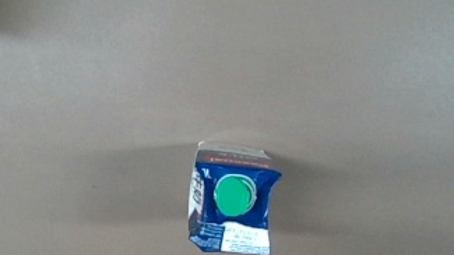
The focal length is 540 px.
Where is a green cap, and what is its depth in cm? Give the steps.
Position in the image: (235, 188)
Edge pixels: (214, 195), (256, 195)
Size in pixels = 256 - 214 = 42 px
Physical size ~ 3.3 cm
Depth = focal length * physical size / size in pixels = 540 * 3.3 / 42 = 42.4 cm
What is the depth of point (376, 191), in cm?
63.0
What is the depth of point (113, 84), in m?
0.614
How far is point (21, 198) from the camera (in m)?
0.635
